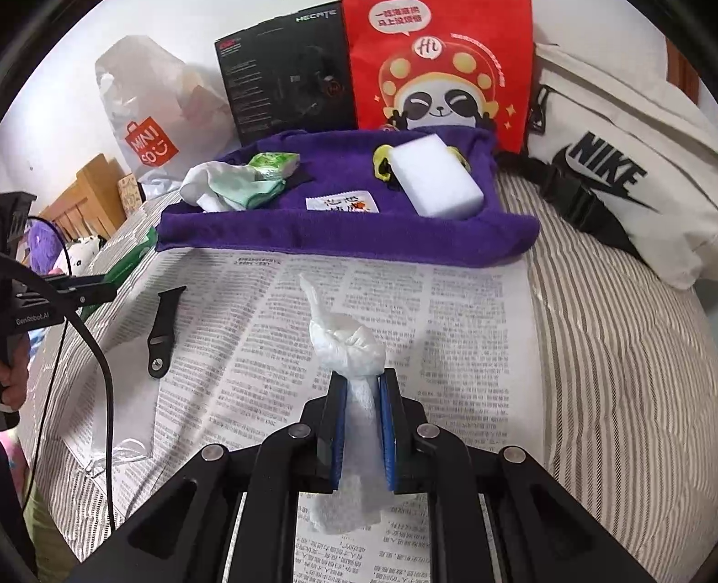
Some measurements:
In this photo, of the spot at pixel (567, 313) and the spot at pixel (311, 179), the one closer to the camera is the spot at pixel (567, 313).
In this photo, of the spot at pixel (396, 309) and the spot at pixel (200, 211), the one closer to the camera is the spot at pixel (396, 309).
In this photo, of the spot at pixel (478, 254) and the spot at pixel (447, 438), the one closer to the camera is the spot at pixel (447, 438).
